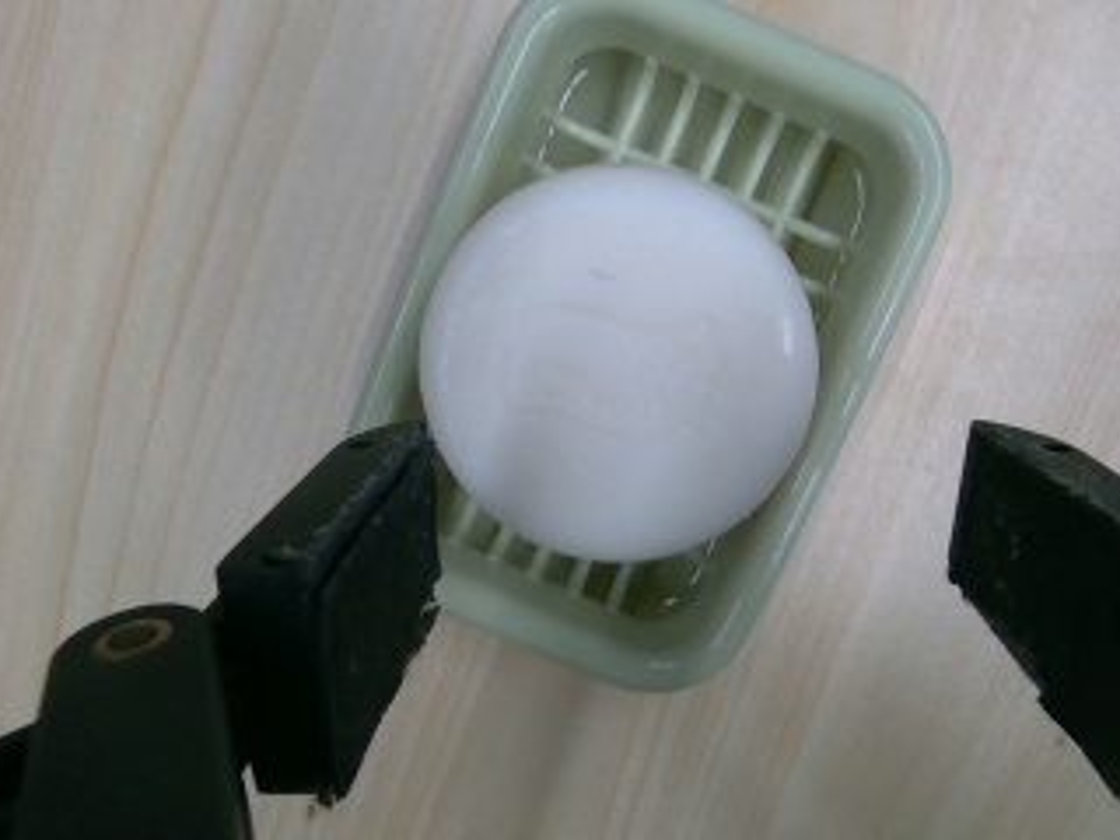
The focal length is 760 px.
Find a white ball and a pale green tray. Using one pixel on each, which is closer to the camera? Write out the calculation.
White ball: pixel (617, 355), depth ≈ 11.6 cm
Pale green tray: pixel (659, 82), depth ≈ 14.6 cm
Compare the depths: 11.6 < 14.6
Closer to the camera: white ball
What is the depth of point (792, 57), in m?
0.133
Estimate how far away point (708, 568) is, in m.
0.151
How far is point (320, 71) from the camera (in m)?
0.164
